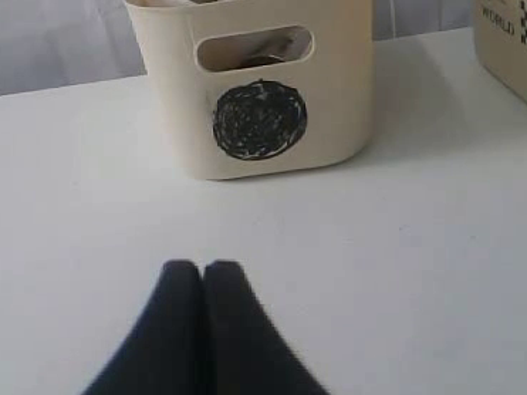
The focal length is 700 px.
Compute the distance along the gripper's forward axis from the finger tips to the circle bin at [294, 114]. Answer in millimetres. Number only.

355

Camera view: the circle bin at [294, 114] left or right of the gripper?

right

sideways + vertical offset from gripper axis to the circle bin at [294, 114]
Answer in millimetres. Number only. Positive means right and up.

(69, -91)

